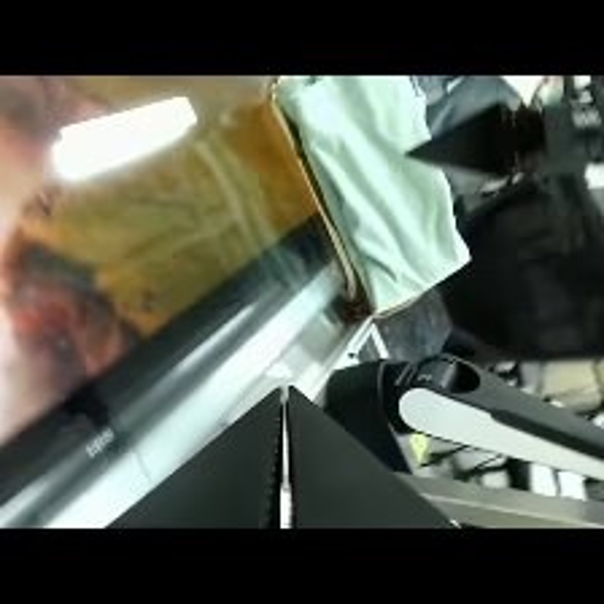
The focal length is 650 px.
Seen from the camera, pixel <343, 208> lies at a depth of 88.4 cm.
The z-distance from the camera to pixel <419, 254> is 95.2 cm.
Weighing pixel <171, 227> against pixel <90, 295> for camera distance, the nearer is pixel <90, 295>.
The depth at pixel <376, 225> is 89.9 cm.
